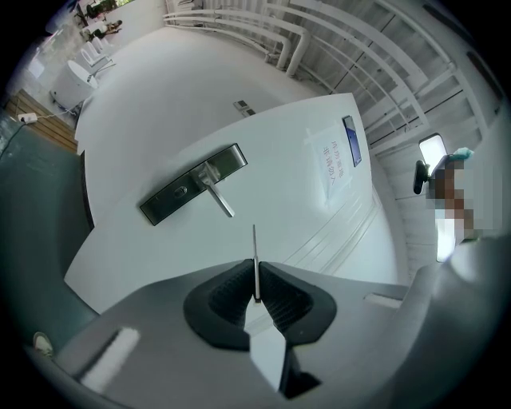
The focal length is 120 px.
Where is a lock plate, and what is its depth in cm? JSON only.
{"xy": [192, 186], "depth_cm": 29.1}
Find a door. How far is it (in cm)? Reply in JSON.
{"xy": [303, 208], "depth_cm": 46.8}
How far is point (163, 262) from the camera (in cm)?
30.1
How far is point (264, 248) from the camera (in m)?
0.437
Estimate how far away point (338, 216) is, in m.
0.585
